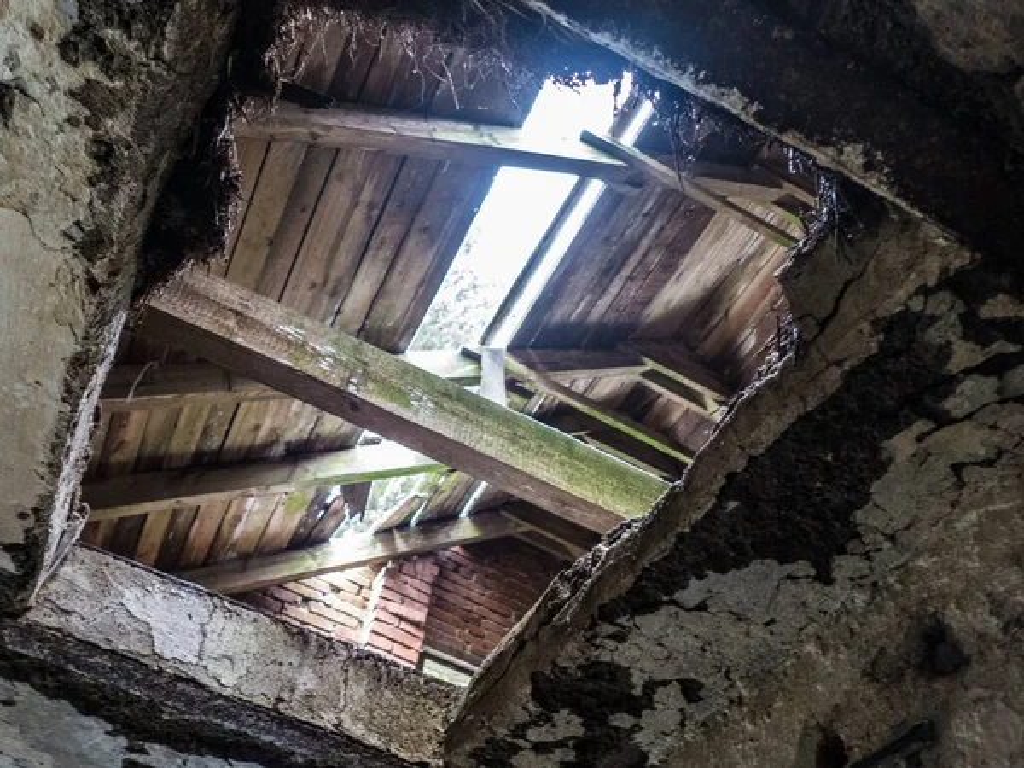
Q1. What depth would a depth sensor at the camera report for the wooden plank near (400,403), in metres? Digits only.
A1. 4.58

